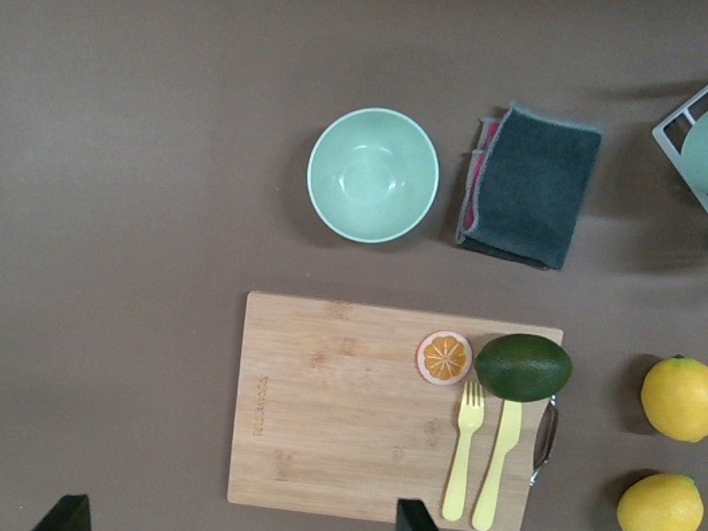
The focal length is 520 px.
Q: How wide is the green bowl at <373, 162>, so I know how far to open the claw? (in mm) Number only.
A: 119
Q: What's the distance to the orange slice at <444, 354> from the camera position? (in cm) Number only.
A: 53.6
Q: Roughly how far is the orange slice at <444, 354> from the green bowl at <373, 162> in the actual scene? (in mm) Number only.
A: 207
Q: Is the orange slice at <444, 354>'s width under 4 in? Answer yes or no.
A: Yes.
